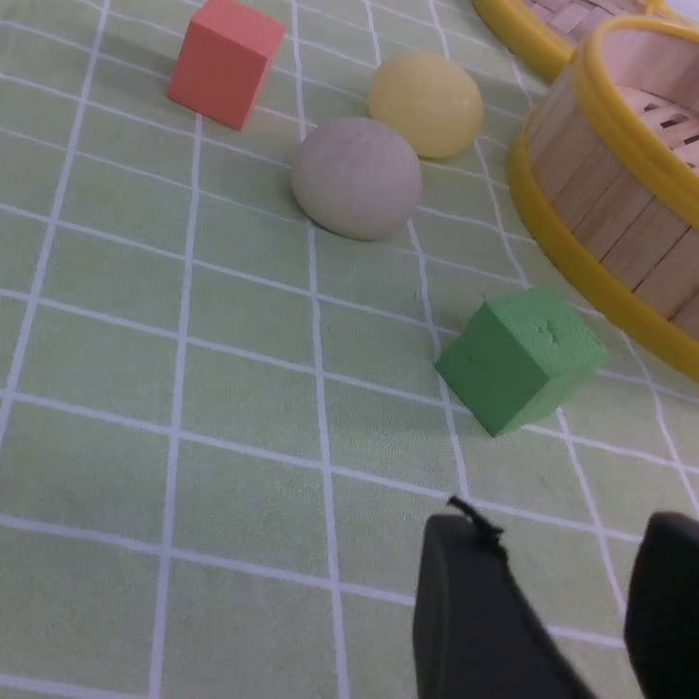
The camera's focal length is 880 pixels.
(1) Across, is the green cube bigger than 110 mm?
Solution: Nope.
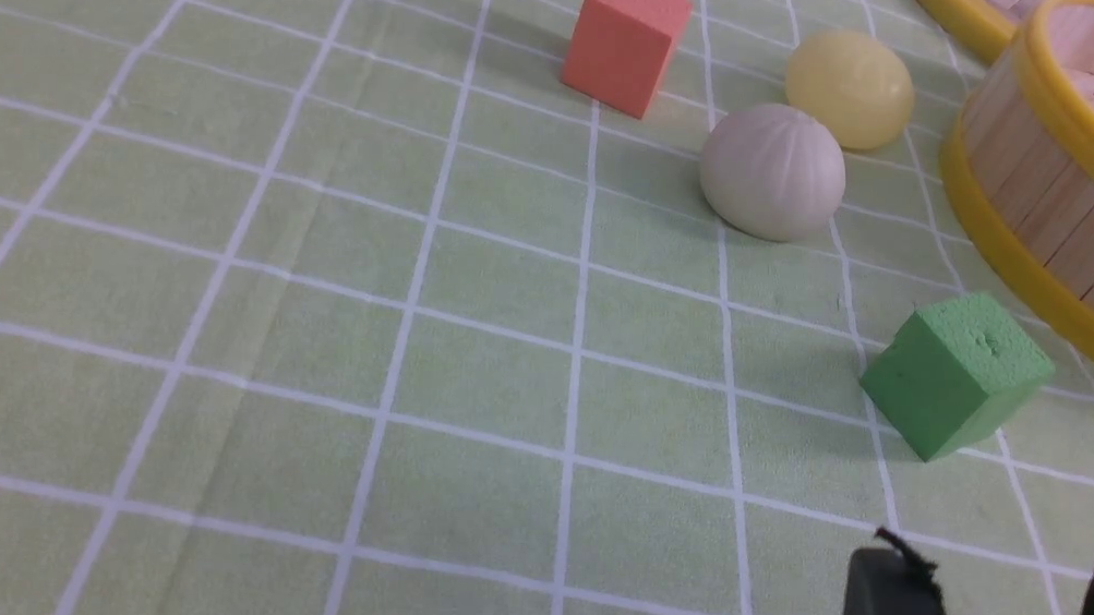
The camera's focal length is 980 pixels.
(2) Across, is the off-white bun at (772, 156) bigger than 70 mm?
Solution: Nope.
